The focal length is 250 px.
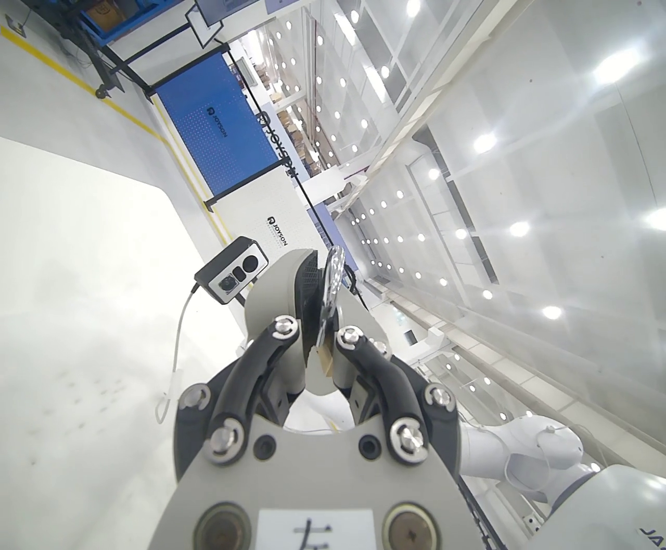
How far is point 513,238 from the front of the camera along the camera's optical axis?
357.1 centimetres

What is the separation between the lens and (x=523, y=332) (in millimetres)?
4138

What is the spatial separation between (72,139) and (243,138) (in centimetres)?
195.7

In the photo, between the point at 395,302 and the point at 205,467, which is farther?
the point at 395,302

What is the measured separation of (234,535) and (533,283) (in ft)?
15.621

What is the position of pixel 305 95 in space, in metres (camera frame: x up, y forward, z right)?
(4.679, 6.278, -0.478)

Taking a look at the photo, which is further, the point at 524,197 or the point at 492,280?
the point at 492,280

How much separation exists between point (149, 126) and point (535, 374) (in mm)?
6705

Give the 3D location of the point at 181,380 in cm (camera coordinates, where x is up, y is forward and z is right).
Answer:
(-16.8, 38.8, -22.7)

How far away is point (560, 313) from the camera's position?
3381mm

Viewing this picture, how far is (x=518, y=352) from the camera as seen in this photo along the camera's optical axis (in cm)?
441.6

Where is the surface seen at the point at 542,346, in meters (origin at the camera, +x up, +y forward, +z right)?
(-1.144, 3.856, 3.565)

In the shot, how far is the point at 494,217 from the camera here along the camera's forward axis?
3691 mm

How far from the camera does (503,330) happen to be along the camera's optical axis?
14.901ft

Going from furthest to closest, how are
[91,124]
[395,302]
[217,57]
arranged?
[395,302], [217,57], [91,124]

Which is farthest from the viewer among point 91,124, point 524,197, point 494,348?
point 494,348

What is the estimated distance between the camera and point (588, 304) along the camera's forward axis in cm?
291.5

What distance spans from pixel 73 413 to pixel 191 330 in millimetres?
255

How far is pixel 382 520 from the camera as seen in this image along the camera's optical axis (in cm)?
4.7

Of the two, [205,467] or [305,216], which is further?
[305,216]

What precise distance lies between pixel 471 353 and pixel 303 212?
15.150 ft

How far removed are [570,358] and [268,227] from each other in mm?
4806

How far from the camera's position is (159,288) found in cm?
43.9
